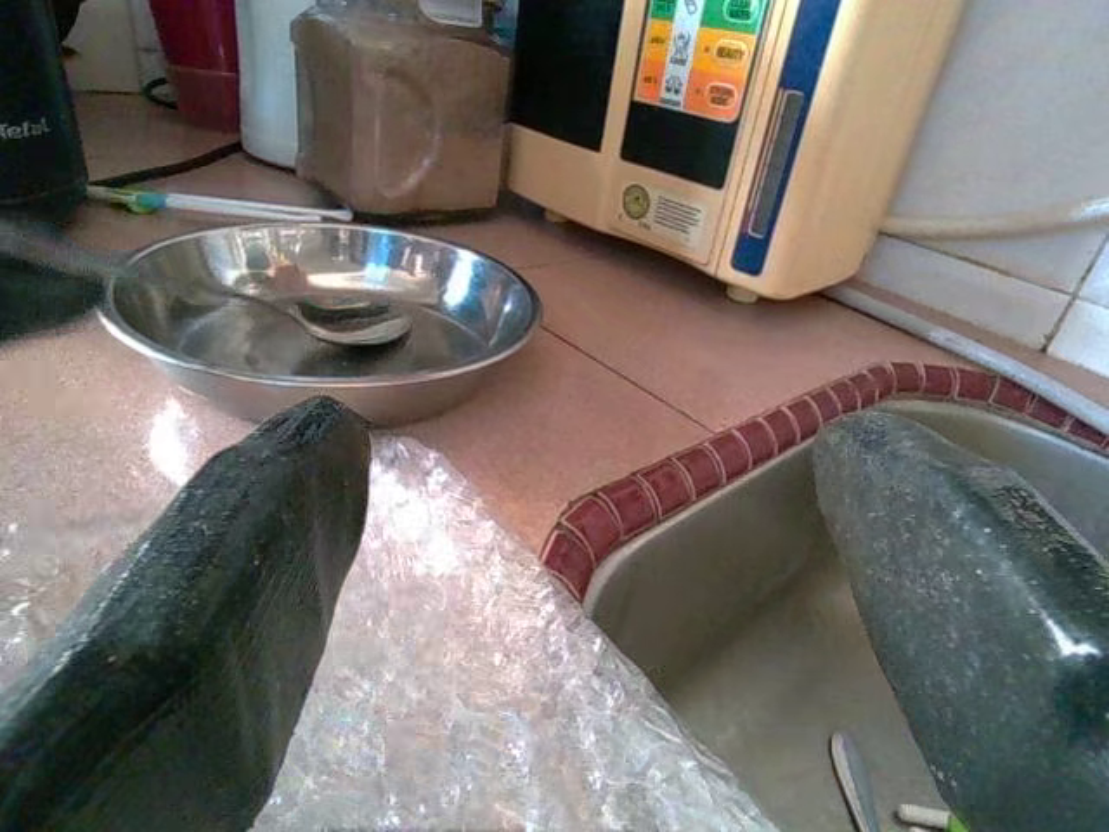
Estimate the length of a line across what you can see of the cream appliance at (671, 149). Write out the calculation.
True span ≈ 23.4 cm
Edge pixels: (512, 149), (908, 149)
Span in pixels = 908 - 512 = 396 px
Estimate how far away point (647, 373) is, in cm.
31.2
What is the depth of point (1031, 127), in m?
0.387
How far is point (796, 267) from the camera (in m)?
0.352
